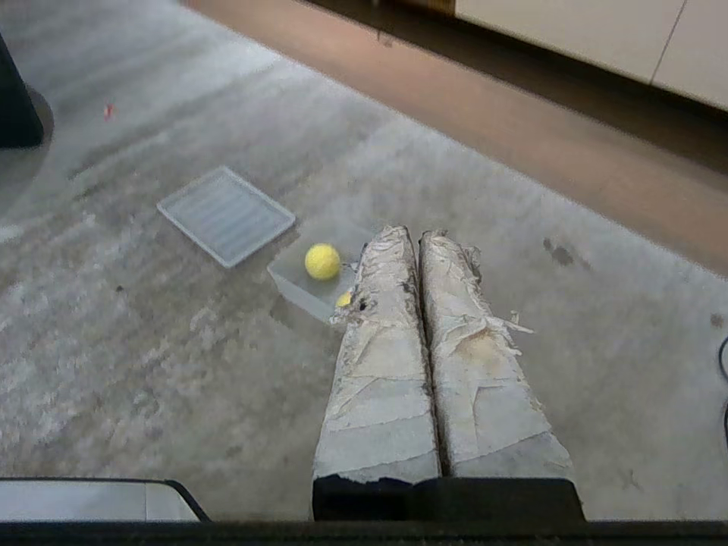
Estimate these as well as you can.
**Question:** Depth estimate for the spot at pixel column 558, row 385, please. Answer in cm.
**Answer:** 78.1 cm

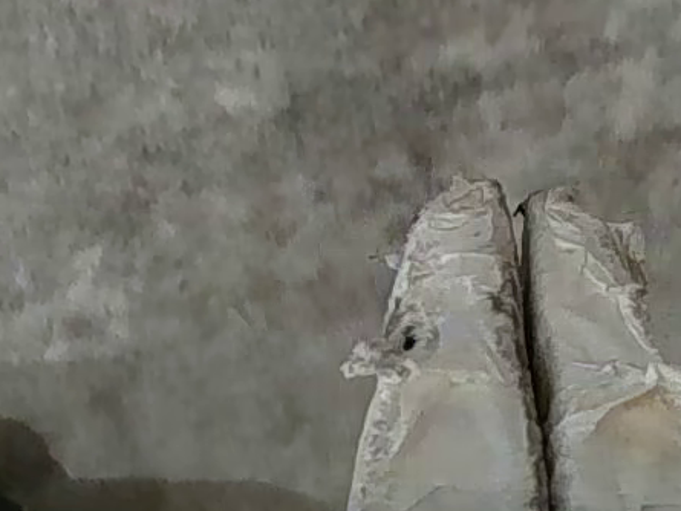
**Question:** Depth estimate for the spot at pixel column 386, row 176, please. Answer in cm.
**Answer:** 57.0 cm

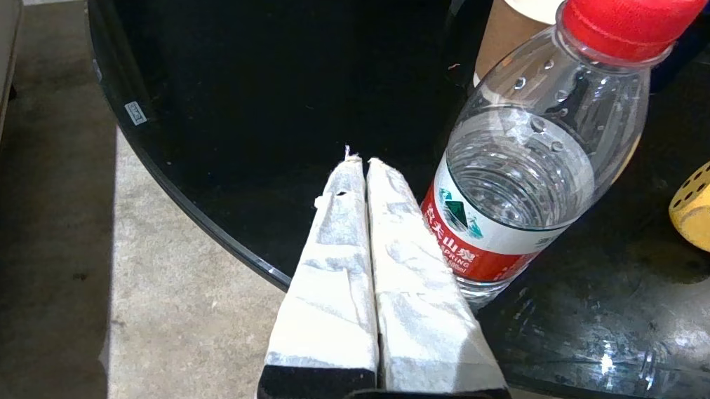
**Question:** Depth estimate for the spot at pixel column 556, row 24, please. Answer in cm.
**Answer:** 14.9 cm

